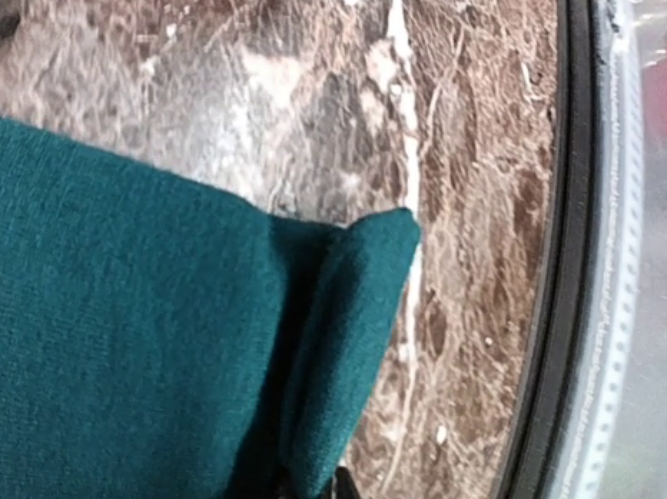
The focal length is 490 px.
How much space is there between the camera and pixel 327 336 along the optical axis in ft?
0.300

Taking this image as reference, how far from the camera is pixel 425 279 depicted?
0.426 feet

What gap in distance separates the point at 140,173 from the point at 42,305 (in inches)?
1.05

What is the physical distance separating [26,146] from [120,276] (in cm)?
2.5

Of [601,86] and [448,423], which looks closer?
[448,423]

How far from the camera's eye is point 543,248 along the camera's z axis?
0.176 meters

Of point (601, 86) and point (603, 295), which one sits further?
point (601, 86)

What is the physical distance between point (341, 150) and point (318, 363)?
0.048m

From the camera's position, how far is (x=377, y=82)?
0.390 ft

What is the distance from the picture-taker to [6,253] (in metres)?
0.060

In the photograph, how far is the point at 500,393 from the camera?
6.17 inches

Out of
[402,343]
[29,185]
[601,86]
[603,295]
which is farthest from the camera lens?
[601,86]

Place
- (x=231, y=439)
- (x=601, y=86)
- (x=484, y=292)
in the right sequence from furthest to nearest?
(x=601, y=86)
(x=484, y=292)
(x=231, y=439)

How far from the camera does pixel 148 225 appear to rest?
7.6 centimetres

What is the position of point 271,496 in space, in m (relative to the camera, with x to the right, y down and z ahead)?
(-0.010, 0.042, 0.076)

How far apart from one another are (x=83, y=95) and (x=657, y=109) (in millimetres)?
389

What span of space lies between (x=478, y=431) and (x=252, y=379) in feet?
0.308

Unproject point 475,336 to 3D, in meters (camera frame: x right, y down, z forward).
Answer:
(0.044, 0.027, 0.146)

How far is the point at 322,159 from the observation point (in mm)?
107

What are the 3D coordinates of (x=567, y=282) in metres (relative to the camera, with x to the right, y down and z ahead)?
(0.098, 0.014, 0.191)

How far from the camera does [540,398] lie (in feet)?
0.582

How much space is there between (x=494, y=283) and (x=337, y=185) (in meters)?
0.071

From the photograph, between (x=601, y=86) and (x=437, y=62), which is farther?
(x=601, y=86)
